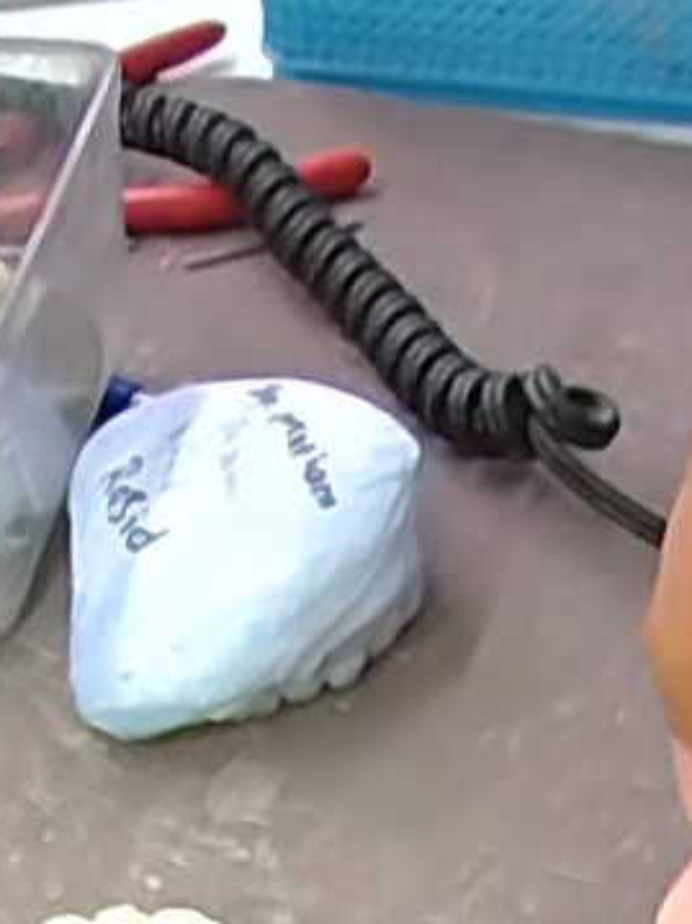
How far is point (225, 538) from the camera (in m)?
0.257
